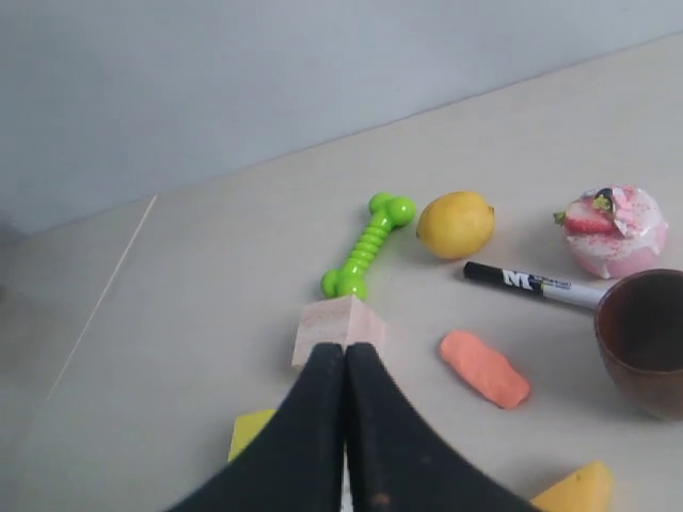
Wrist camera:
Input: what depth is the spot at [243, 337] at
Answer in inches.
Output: It's 25.0 inches away.
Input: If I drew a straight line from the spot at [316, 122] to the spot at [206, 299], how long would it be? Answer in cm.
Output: Just about 29.0 centimetres.
